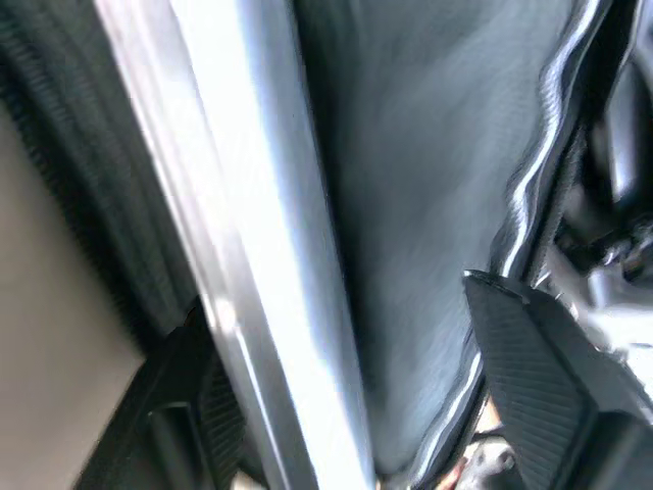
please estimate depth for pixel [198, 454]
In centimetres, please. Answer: 6
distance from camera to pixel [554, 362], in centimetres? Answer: 6
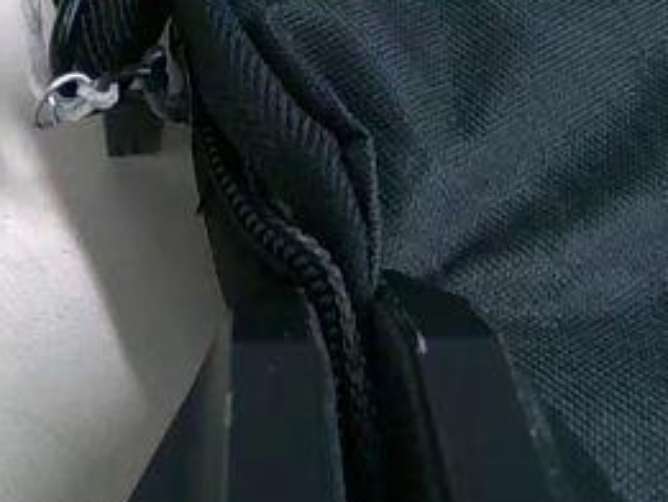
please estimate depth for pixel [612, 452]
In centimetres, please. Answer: 10
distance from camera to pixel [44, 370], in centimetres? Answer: 11
